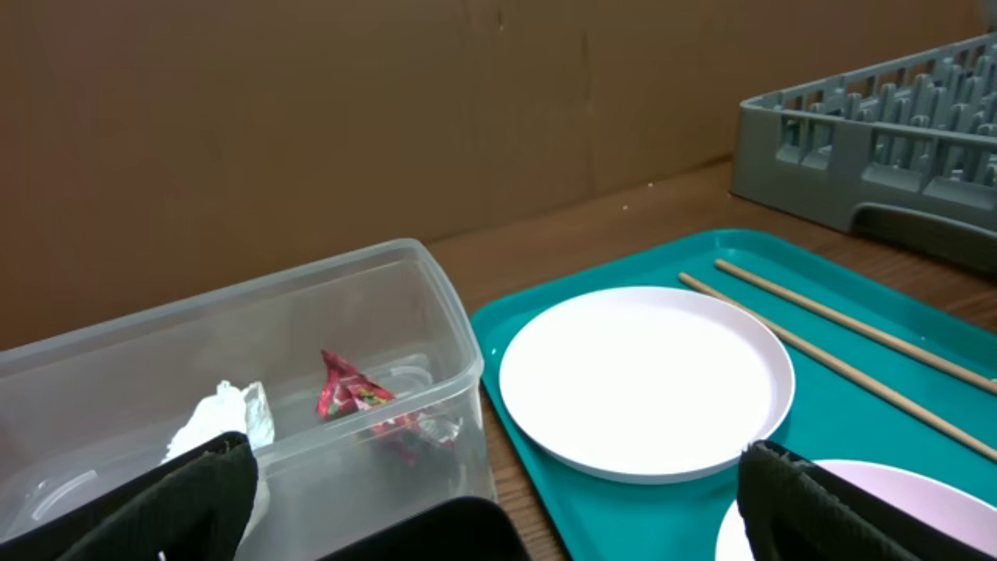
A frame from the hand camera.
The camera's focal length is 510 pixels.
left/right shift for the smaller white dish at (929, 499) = 17.2cm right.
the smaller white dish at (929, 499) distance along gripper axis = 7.1cm.
